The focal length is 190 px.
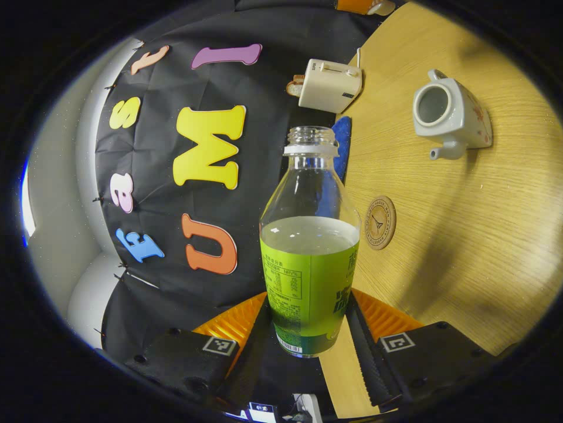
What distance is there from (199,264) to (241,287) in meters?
0.22

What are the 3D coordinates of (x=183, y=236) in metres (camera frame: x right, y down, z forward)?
(-0.444, 0.122, 0.753)

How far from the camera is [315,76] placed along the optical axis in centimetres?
33.1

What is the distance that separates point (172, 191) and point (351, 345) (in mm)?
819

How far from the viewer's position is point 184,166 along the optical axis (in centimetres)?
61.4

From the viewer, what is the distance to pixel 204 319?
728 millimetres

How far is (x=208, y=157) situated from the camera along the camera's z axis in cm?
59.8

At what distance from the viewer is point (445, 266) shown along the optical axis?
130mm

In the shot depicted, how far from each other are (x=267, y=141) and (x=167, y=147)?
412 mm

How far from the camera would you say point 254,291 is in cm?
76.6

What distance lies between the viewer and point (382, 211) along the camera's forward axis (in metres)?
0.28

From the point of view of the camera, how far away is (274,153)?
583mm

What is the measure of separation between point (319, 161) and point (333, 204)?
0.086 feet

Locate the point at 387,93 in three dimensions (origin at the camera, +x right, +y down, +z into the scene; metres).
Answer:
(0.201, -0.274, 0.260)

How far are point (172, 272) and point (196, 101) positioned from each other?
2.923ft

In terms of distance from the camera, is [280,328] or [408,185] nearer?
[280,328]

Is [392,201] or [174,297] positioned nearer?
[392,201]

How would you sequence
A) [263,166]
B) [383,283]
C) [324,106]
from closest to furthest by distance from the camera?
[383,283] → [324,106] → [263,166]

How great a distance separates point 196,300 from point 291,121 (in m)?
1.02

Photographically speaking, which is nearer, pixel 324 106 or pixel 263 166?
pixel 324 106

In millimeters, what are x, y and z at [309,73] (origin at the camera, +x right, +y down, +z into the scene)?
(51, -375, 330)

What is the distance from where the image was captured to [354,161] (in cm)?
42.6

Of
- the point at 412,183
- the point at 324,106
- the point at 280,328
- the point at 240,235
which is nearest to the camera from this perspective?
the point at 280,328
